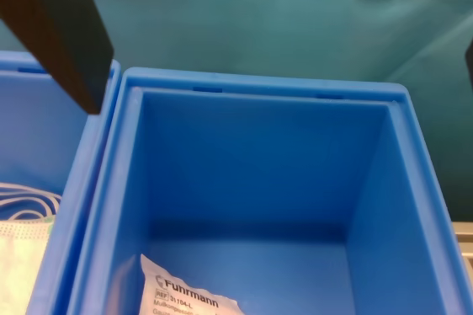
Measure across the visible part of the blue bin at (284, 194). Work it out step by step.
Physical span ≈ 15.2 cm
Edge pixels: (96, 191), (439, 191)
Apparent span = 439 - 96 = 343 px
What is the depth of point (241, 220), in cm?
35.5
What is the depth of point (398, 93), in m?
0.28
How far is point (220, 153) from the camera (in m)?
0.30
